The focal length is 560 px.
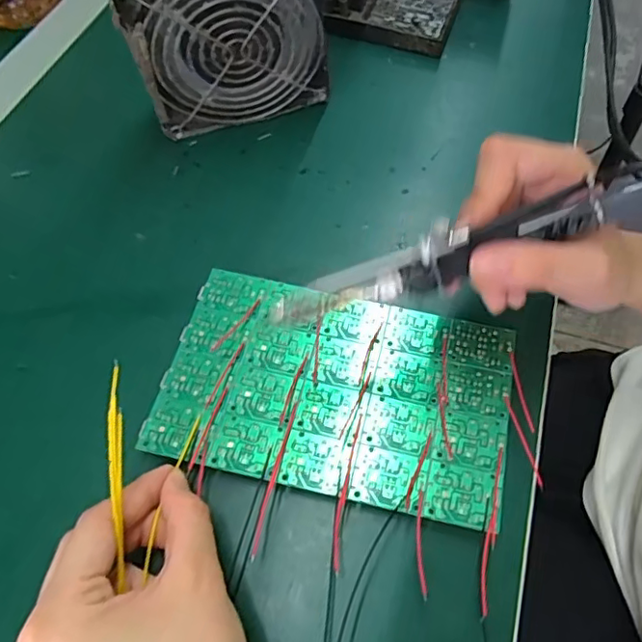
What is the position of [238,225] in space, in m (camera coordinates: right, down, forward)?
(-0.051, -0.062, 0.356)

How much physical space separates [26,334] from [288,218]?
0.16 m

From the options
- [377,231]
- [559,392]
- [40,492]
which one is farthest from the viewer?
[559,392]

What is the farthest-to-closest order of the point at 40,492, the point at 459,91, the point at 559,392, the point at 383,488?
1. the point at 559,392
2. the point at 459,91
3. the point at 40,492
4. the point at 383,488

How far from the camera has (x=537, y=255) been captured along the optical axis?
22.4cm

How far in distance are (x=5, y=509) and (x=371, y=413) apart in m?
0.18

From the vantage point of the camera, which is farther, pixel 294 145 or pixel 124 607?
pixel 294 145

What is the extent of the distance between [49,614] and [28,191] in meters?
0.27

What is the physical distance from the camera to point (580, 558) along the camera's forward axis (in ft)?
1.27

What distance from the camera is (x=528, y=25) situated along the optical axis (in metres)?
0.45

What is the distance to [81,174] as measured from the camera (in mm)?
378

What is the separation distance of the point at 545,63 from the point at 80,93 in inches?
14.29

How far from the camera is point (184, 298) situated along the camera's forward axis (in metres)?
0.34

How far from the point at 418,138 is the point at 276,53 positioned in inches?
4.45

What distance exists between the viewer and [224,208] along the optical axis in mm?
363

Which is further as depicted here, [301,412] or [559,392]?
[559,392]

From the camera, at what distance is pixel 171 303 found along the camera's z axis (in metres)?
0.34

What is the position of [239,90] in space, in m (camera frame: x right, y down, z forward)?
(-0.055, -0.156, 0.369)

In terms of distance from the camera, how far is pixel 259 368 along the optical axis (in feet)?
0.99

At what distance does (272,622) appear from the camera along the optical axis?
0.875ft

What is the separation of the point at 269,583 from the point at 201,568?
0.162 ft

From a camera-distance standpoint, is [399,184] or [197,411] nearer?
[197,411]

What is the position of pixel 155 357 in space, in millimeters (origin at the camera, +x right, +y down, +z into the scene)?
(-89, 18, 323)
